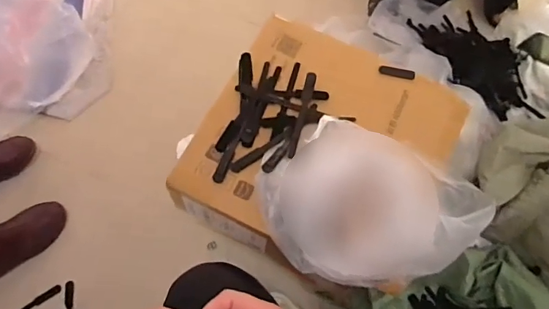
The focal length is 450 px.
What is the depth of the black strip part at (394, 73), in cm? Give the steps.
Edge pixels: (378, 69), (415, 76)
Physical span ≈ 6.5 cm
Apparent span = √((415 - 378)² + (76 - 69)²) = 38 px
Depth = focal length · physical span / apparent span = 450 · 6.5 / 38 = 77.0 cm
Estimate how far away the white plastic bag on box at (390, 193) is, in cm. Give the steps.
Edge pixels: (277, 164), (451, 262)
Physical span ≈ 27.7 cm
Apparent span = √((451 - 277)² + (262 - 164)²) = 200 px
Depth = focal length · physical span / apparent span = 450 · 27.7 / 200 = 62.3 cm
